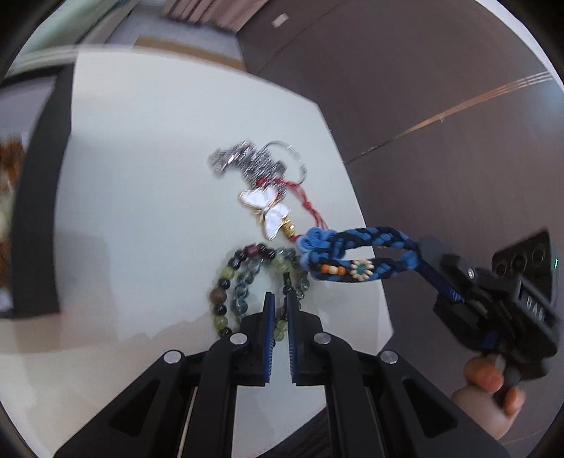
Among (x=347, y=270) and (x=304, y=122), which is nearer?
(x=347, y=270)

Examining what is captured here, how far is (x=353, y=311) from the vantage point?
211mm

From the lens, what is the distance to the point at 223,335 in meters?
0.118

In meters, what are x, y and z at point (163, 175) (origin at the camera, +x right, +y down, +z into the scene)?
(-0.077, -0.043, 0.121)

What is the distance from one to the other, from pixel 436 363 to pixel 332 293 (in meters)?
0.611

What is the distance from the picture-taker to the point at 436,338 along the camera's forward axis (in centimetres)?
48.0

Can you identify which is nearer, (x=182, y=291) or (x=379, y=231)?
(x=182, y=291)

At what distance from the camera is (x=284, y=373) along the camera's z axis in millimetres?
137

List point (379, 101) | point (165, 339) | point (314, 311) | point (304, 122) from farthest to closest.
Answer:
point (379, 101) > point (304, 122) > point (314, 311) > point (165, 339)

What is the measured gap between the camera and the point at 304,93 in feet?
2.414

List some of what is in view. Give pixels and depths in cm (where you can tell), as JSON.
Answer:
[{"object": "butterfly charm", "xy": [266, 209], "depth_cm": 17.3}, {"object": "silver chain", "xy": [247, 160]}, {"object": "blue braid", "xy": [363, 253], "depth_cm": 25.7}, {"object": "bead bracelet", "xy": [243, 278]}, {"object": "black box", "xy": [39, 197]}]

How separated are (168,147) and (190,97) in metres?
0.065

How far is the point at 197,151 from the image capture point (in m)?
0.143

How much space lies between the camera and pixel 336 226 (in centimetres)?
23.4

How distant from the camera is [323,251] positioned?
6.25 inches

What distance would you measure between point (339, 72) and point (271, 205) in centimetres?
77.4

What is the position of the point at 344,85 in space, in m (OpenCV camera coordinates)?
(0.223, -0.561, 0.607)

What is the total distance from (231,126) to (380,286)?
0.259 m
